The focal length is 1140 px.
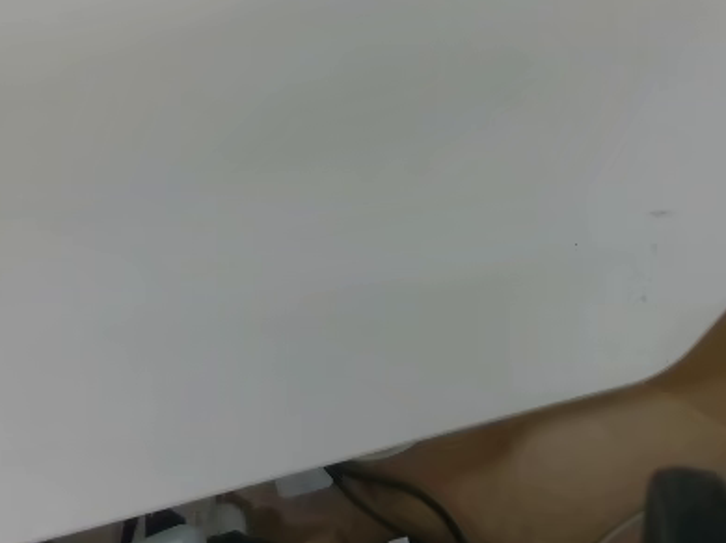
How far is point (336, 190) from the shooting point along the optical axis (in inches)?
17.17

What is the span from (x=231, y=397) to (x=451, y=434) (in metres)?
0.082

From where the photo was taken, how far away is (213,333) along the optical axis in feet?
1.412

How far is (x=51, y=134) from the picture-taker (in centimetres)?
45.4

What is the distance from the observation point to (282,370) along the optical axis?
0.424 m

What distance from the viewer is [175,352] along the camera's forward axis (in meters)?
0.431

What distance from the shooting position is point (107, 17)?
46.1 centimetres

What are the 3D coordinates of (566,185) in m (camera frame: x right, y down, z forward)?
(0.077, -0.033, 0.426)

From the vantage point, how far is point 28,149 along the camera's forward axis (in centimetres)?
45.4

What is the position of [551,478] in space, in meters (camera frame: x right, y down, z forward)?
(0.190, 0.210, 1.137)

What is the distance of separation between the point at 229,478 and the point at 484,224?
0.133m

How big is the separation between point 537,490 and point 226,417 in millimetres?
765

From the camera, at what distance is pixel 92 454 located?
0.427m

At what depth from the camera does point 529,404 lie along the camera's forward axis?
1.345ft

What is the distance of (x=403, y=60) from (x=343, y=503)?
760 mm

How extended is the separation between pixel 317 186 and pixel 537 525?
77.5 cm

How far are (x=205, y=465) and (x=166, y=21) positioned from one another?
17.5 centimetres

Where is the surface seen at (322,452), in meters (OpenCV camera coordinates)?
(-0.015, 0.066, 0.416)
